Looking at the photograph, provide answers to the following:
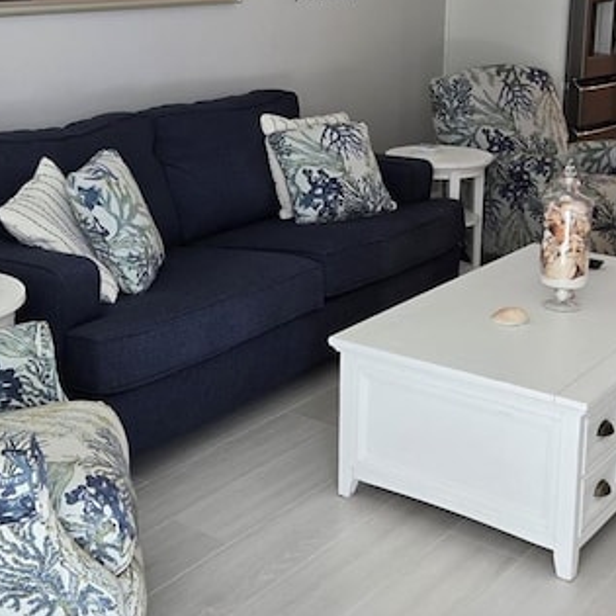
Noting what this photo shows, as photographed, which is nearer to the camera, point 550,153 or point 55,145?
point 55,145

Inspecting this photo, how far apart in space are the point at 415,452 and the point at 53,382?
0.97 metres

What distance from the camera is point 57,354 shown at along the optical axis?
9.59ft

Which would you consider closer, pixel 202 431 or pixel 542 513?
pixel 542 513

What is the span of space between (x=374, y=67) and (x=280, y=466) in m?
2.77

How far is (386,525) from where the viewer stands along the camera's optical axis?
291 cm

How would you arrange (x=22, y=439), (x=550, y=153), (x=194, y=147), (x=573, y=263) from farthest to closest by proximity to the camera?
(x=550, y=153) > (x=194, y=147) > (x=573, y=263) > (x=22, y=439)

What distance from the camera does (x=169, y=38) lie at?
4.21 meters

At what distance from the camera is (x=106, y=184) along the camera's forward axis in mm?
3225

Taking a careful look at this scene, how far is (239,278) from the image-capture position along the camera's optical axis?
3.31 meters

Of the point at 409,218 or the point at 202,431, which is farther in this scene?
the point at 409,218

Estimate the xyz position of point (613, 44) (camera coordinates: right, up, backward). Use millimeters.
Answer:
(1618, 1401, -5711)

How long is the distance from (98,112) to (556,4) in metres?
2.70

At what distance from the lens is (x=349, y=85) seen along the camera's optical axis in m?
5.23

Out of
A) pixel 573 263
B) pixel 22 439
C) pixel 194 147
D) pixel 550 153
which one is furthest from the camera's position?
pixel 550 153

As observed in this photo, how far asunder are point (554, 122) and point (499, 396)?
2851 mm

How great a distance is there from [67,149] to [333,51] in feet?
6.56

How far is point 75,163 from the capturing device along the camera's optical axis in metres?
3.43

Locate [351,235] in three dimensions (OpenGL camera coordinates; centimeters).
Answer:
(15, 25, -378)

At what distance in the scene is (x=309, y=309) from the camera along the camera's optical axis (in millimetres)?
3512

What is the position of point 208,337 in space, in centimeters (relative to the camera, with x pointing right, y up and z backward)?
(-28, -8, -310)

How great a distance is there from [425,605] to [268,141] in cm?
201

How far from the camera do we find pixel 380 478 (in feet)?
9.69
